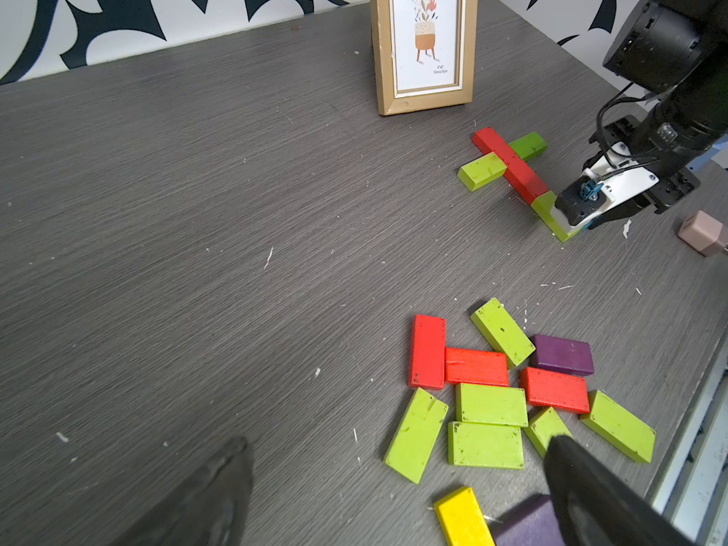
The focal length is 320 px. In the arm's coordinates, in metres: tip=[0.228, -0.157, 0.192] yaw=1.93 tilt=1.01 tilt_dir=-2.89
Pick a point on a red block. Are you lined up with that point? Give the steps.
Red block: pixel (553, 389)
Where the gripper would land, going straight down: (358, 469)
Offset right in the picture ≈ 0.170 m
Offset up in the picture ≈ 0.058 m
Picture right, in the arm's axes = (cos(yaw), sin(yaw)) = (cos(1.93), sin(1.93)) = (-0.352, 0.936)
Picture up, in the arm's axes = (-sin(yaw), cos(yaw)) = (-0.936, -0.352)
Move = offset right × picture right + offset up × picture up = 0.170 × (-0.352, 0.936) + 0.058 × (-0.936, -0.352) = (-0.114, 0.139) m
New position = tip + move = (0.228, -0.157) + (-0.114, 0.139) = (0.114, -0.018) m
Length of the move = √((-0.114)² + 0.139²) = 0.180 m
Lined up (within 0.02 m)? 0.180 ≥ 0.02, so no
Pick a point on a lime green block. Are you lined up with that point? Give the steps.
Lime green block: pixel (610, 421)
Where the gripper would land, going straight down: (358, 469)
Offset right in the picture ≈ 0.221 m
Offset up in the picture ≈ 0.033 m
Picture right, in the arm's axes = (cos(yaw), sin(yaw)) = (cos(1.93), sin(1.93)) = (-0.352, 0.936)
Picture up, in the arm's axes = (-sin(yaw), cos(yaw)) = (-0.936, -0.352)
Move = offset right × picture right + offset up × picture up = 0.221 × (-0.352, 0.936) + 0.033 × (-0.936, -0.352) = (-0.109, 0.195) m
New position = tip + move = (0.228, -0.157) + (-0.109, 0.195) = (0.119, 0.038) m
Length of the move = √((-0.109)² + 0.195²) = 0.223 m
Lined up (within 0.02 m)? 0.223 ≥ 0.02, so no
